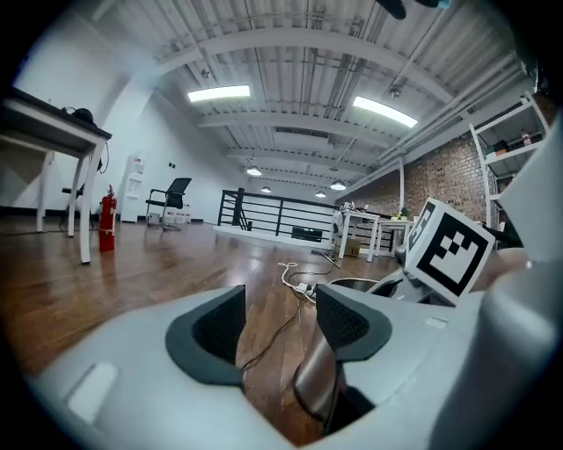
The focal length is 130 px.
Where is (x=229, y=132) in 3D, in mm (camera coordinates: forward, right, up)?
(3503, -1586, 2761)

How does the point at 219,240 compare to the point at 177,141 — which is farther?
the point at 177,141

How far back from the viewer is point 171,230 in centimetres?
178.2

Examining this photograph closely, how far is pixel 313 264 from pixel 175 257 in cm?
130.9

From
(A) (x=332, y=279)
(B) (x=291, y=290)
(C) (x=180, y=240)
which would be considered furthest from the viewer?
(C) (x=180, y=240)

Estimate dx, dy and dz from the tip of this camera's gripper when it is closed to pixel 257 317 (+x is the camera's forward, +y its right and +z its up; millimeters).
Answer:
(354, -102, -343)

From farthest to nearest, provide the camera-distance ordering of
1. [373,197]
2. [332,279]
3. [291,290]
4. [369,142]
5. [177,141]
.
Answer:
[373,197] > [369,142] > [177,141] > [332,279] > [291,290]

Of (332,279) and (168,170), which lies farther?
(168,170)

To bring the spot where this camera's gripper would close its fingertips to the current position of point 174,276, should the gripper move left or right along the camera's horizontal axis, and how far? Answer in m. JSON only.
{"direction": "left", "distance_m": 0.616}

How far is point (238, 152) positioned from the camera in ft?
14.732

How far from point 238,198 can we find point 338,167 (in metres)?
3.541

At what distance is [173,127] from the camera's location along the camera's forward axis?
2.155m

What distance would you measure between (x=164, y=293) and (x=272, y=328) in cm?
49.8

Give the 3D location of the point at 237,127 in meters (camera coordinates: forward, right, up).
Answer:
(3.259, -1.221, 2.695)

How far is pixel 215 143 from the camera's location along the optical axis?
12.579 ft

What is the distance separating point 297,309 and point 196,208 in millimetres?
4203

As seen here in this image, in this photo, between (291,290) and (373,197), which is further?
(373,197)

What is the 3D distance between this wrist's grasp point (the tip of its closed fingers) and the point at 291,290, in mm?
742

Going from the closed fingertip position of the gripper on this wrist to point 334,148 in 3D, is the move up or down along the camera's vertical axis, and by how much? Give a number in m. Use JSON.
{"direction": "up", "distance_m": 2.165}

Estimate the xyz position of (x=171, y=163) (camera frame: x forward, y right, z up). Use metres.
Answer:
(2.430, -2.554, 1.339)

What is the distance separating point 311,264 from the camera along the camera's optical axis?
1.360 meters

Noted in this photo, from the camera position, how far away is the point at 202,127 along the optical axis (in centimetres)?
303.0

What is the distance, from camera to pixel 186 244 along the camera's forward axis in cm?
127.5

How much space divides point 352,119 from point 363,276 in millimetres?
3200

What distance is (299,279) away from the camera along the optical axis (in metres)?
0.948

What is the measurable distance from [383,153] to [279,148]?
3.240 m

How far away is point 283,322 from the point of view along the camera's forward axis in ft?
1.514
